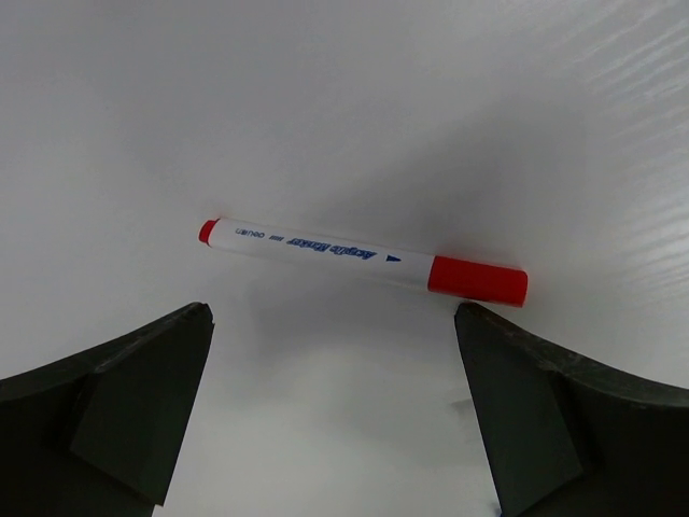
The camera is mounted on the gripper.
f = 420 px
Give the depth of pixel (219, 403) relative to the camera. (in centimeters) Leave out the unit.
22.2
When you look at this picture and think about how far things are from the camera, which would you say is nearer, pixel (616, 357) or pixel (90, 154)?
pixel (616, 357)
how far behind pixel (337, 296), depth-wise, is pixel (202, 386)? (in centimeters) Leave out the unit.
5.6
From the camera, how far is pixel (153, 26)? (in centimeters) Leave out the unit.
14.6
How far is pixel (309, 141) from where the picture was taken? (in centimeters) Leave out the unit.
14.3
